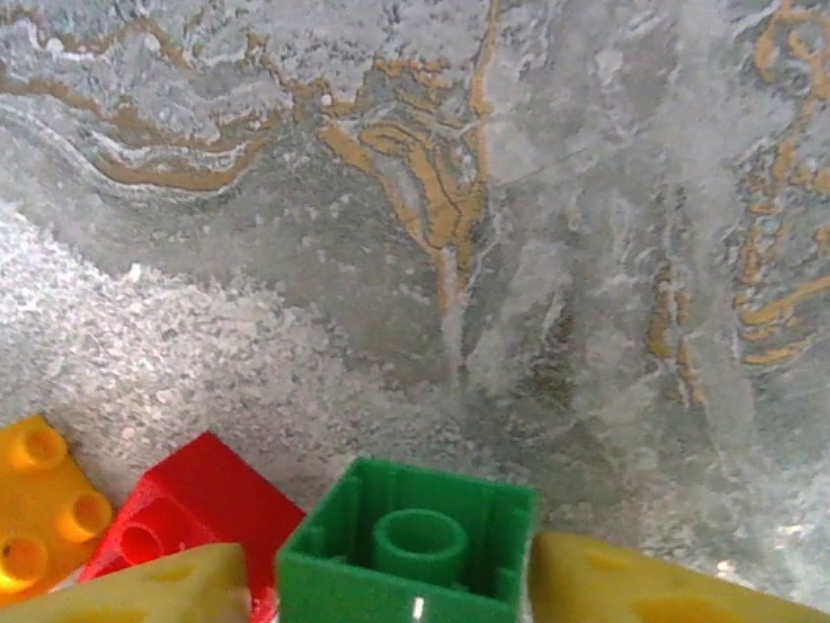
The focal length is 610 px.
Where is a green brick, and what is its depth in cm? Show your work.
Position in the image: (400, 578)
Opposite edges: (278, 584), (520, 584)
Apparent size = 520 - 278 = 242 px
True size ~ 2.9 cm
Depth = focal length * true size / apparent size = 610 * 2.9 / 242 = 7.3 cm
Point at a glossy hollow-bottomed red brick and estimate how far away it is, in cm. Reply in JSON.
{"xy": [201, 495], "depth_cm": 10.5}
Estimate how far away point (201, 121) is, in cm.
10.3
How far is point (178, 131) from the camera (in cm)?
10.5
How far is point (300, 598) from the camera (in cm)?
7.4
